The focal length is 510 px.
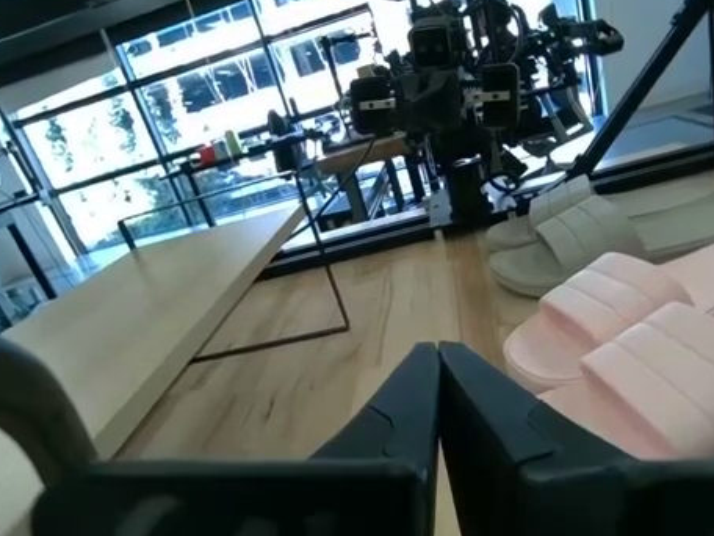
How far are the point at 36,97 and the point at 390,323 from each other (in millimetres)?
4835

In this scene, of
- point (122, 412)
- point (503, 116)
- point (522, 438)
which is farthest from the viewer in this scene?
point (503, 116)

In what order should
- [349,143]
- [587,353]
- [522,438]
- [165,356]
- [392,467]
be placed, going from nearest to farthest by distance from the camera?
[392,467], [522,438], [165,356], [587,353], [349,143]

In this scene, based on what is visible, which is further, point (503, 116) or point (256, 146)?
point (256, 146)

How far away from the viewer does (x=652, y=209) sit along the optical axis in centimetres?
54.1

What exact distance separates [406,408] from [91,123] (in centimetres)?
498.8

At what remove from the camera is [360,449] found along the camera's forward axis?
61 mm

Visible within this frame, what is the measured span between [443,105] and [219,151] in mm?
4140

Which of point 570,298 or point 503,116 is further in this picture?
point 503,116

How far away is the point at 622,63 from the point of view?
3470mm

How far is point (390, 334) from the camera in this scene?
523mm

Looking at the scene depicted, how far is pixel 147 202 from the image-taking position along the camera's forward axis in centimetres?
457.7

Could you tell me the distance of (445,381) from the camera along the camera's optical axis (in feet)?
0.279

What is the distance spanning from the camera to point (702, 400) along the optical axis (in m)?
0.244

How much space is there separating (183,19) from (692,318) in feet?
14.906

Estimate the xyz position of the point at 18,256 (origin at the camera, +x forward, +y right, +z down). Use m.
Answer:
(4.146, -2.650, -0.090)

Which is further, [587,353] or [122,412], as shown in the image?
[587,353]

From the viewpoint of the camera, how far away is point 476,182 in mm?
720

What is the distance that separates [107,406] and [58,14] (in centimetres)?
491.7

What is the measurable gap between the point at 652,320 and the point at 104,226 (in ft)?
16.301

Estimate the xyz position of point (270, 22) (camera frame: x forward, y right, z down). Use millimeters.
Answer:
(3995, -664, -1898)

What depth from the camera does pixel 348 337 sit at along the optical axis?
54.9cm

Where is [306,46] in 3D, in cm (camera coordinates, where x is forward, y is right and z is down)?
(398.7, -38.7, -172.0)
